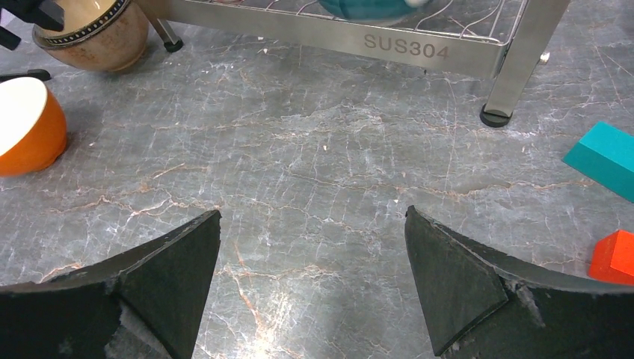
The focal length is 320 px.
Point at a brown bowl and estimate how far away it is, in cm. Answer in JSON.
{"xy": [98, 44], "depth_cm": 34.9}
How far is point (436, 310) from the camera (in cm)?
11.1
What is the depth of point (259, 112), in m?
0.326
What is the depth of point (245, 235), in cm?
26.6
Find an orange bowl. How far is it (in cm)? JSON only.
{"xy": [31, 114], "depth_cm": 33.4}
